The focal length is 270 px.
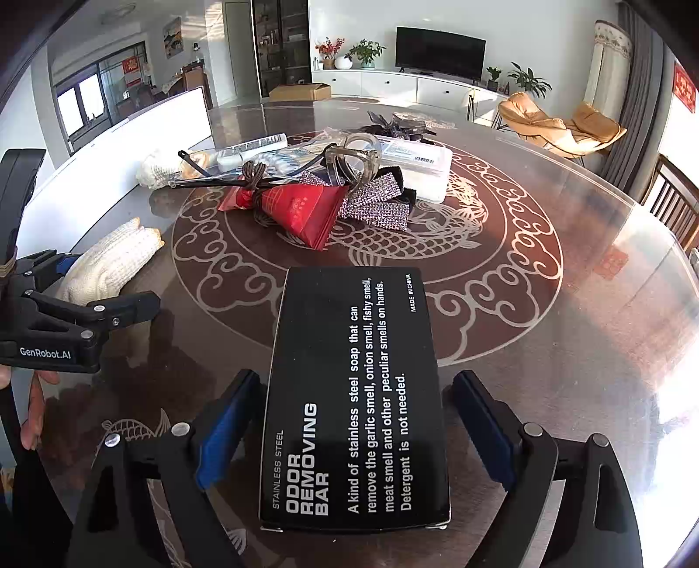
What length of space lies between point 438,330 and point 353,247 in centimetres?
7.8

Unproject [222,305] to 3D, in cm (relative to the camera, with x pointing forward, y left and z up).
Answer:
(14.8, 7.9, -0.3)

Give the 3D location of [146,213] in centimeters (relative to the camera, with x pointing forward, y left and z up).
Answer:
(22.2, 23.1, 9.6)

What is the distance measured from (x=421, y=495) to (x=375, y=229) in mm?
165

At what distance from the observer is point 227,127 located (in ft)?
1.30

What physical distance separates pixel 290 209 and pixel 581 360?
21.1cm

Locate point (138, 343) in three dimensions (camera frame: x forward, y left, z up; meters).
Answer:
(0.130, 0.138, -0.028)

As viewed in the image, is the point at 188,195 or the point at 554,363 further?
the point at 188,195

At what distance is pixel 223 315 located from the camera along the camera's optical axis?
0.14 metres

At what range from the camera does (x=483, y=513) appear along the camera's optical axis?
8.0 cm

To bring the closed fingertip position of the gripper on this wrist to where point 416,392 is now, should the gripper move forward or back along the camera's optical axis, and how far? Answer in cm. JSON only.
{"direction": "back", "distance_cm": 3.7}

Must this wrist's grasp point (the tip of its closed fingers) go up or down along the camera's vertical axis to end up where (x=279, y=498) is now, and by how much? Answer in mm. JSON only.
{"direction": "down", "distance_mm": 26}

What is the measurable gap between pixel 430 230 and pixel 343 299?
10.5 cm

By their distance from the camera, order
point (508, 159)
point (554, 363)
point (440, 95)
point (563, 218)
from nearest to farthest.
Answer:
point (554, 363), point (563, 218), point (508, 159), point (440, 95)

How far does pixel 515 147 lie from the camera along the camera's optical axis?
1.102 feet

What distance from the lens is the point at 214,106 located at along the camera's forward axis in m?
3.08

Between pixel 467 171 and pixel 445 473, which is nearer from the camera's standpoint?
pixel 445 473

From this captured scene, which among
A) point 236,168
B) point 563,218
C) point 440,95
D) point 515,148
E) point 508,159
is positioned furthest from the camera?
point 440,95

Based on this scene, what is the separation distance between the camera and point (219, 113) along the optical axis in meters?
0.51

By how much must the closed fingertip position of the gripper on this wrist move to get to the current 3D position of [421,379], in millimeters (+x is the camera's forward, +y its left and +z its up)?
(-34, -24, 7)

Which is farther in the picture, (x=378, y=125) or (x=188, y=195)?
(x=378, y=125)

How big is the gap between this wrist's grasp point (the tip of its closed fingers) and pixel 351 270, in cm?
5.1

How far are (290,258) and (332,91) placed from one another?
316.3 cm

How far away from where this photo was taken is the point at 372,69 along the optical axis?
204.4cm

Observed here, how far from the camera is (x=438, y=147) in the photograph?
0.21m

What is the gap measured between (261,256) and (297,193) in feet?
0.16

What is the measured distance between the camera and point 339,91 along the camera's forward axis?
231.0 cm
